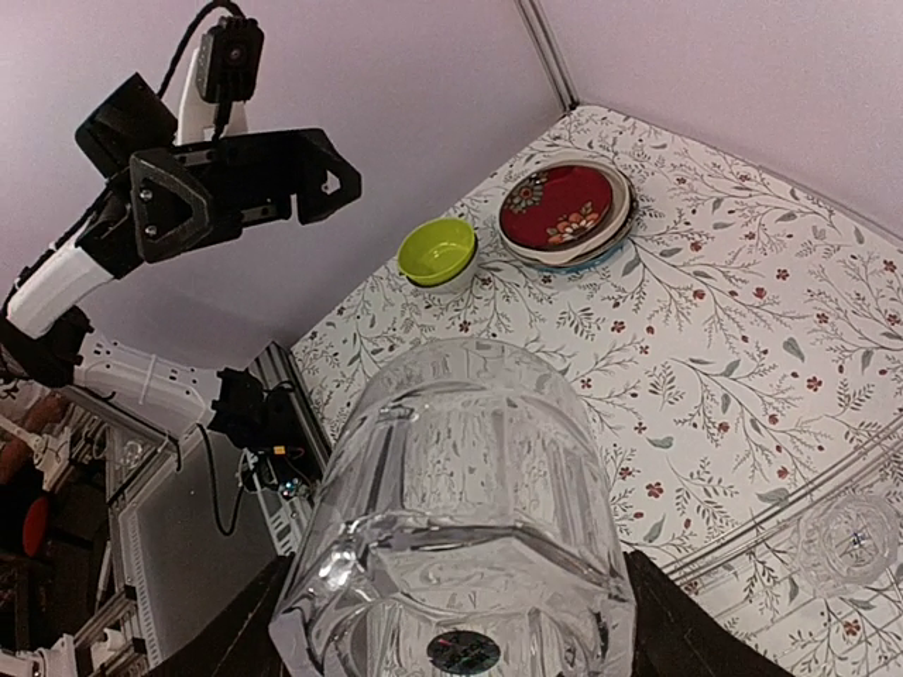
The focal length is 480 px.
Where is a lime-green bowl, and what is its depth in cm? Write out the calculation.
Position in the image: (438, 250)
Edges: (400, 252), (473, 252)
Size in pixels = 473 - 400 = 73 px
Physical size: about 10.4 cm
Distance = focal length * physical size / size in pixels = 480 * 10.4 / 73 = 68.4 cm
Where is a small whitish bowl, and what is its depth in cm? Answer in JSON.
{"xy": [459, 282], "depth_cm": 63.9}
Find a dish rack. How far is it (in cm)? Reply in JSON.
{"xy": [751, 578], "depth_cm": 33.4}
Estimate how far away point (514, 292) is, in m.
0.639
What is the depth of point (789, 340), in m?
0.427
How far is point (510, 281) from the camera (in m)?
0.652
